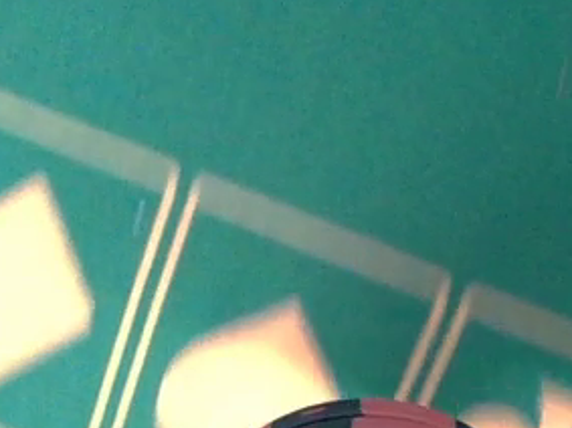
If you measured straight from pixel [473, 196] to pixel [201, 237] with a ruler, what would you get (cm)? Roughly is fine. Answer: Going straight from pixel [473, 196] to pixel [201, 237] covers 4 centimeters.
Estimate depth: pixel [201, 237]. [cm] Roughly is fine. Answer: Pixel [201, 237] has a depth from the camera of 13 centimeters.
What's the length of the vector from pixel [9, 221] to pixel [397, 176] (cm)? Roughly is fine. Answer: Pixel [397, 176] lies at a distance from pixel [9, 221] of about 6 centimeters.
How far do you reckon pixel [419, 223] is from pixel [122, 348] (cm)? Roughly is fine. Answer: Pixel [419, 223] and pixel [122, 348] are 5 centimeters apart.
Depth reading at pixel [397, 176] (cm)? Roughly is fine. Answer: The range from the camera to pixel [397, 176] is 12 centimeters.
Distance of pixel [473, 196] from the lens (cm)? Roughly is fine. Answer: Pixel [473, 196] lies at roughly 12 centimeters from the camera.
